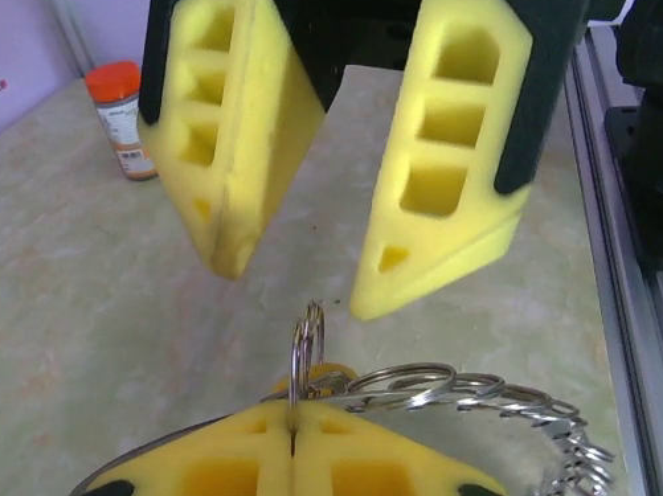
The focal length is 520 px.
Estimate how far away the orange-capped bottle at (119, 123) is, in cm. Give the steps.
Actual size ≈ 11.3 cm
Endpoints: (110, 64), (129, 179)
Size in pixels = √((129 − 110)² + (179 − 64)²) = 117 px
Distance = focal length × actual size / size in pixels = 520 × 11.3 / 117 = 50.2 cm
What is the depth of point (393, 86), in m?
0.597
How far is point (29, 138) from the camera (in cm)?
68.6
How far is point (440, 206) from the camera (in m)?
0.100
